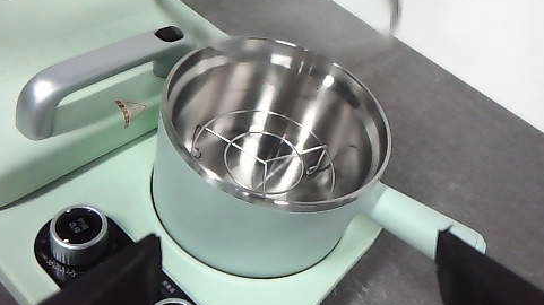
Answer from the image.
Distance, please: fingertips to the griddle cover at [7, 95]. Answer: 0.307 meters
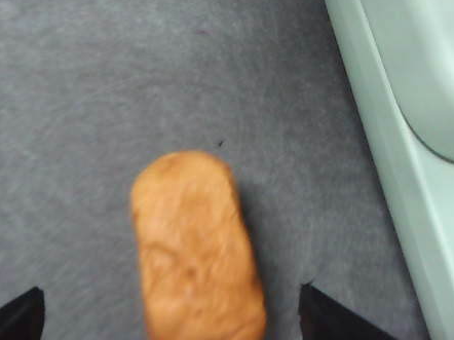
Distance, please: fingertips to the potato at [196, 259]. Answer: 0.062 meters
